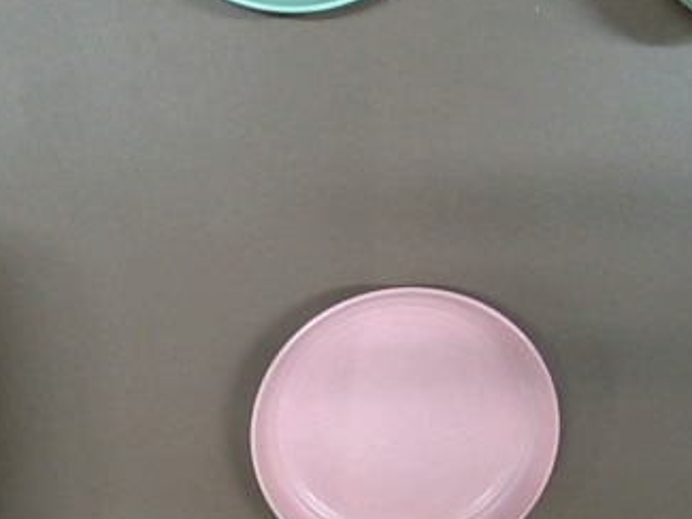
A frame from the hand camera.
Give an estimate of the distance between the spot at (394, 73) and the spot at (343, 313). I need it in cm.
14.9

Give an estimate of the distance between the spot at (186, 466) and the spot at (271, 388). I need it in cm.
8.3

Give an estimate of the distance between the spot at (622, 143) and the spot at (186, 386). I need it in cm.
31.3

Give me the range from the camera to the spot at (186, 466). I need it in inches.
21.2

